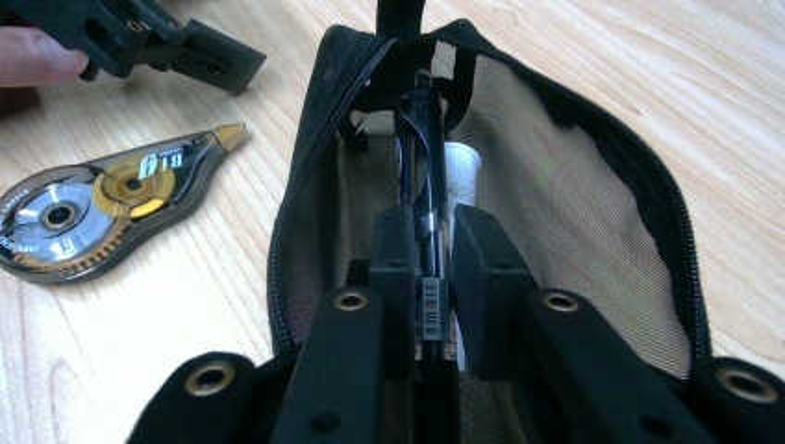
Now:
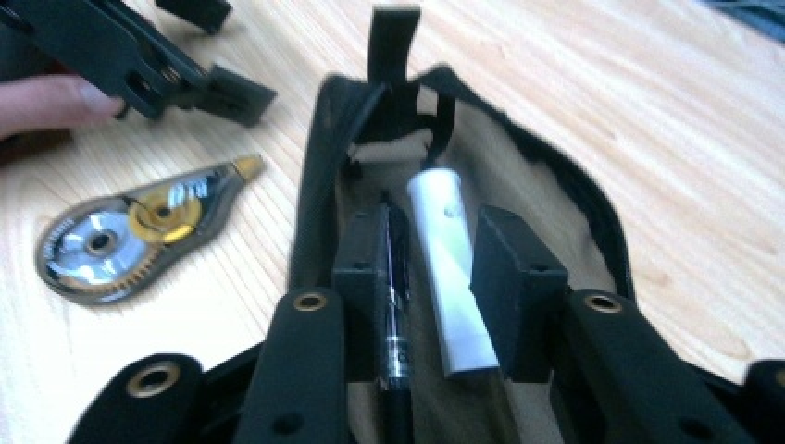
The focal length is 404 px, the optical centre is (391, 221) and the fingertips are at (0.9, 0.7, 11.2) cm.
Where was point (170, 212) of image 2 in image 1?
[140, 184]
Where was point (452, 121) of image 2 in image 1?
[471, 84]
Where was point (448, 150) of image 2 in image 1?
[464, 122]
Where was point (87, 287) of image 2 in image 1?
[44, 265]
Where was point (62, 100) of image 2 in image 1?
[17, 55]
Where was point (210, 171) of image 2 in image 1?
[187, 139]
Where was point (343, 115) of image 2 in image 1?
[347, 68]
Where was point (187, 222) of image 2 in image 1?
[159, 196]
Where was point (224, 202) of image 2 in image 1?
[203, 175]
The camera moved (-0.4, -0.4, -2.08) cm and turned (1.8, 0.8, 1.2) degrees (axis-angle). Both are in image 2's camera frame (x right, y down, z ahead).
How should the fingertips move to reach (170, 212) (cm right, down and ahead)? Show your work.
Match in image 1: (140, 184)
Lens distortion: small
Corrected for the turn = (140, 184) rotated by (-1.8, -0.8, -1.2) degrees = (132, 202)
Shift in x = 132 - 170 = -38 px
Pixels from centre = 132 - 391 = -259 px
Depth = (focal length * move right - pixels from centre * move ahead) / shift = (404 * (-0.4) - (-259) * (-2.08)) / (-38) = (-161.6 - 538.72) / (-38) = -700.32 / (-38) = 18.4 cm
Right of the camera = (x - centre x) * depth / focal length = (170 - 391) * 18.4 / 404 = -10.1 cm
Down from the camera = (y - centre y) * depth / focal length = (212 - 221) * 18.4 / 404 = -0.4 cm
From the fingertips = (right, down, depth) - fingertips = (-10.1, -0.4, 18.4) - (0.9, 0.7, 11.2) = (-11.0, -1.1, 7.2) cm
Would closing now pinch that exact spot? no
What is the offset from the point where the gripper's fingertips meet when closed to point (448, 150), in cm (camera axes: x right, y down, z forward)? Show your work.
Match in image 1: (464, 122)
Lens distortion: small
Corrected for the turn = (464, 122) rotated by (-1.8, -0.8, -1.2) degrees = (456, 134)
Shift in y = 134 - 150 = -16 px
Pixels from centre = 134 - 221 = -87 px
Depth = (focal length * move down - pixels from centre * move ahead) / shift = (404 * (-0.4) - (-87) * (-2.08)) / (-16) = (-161.6 - 180.96) / (-16) = -342.56 / (-16) = 21.4 cm
Right of the camera = (x - centre x) * depth / focal length = (448 - 391) * 21.4 / 404 = 3.0 cm
Down from the camera = (y - centre y) * depth / focal length = (150 - 221) * 21.4 / 404 = -3.8 cm
From the fingertips = (right, down, depth) - fingertips = (3.0, -3.8, 21.4) - (0.9, 0.7, 11.2) = (2.1, -4.5, 10.2) cm
Would closing now pinch that exact spot? no
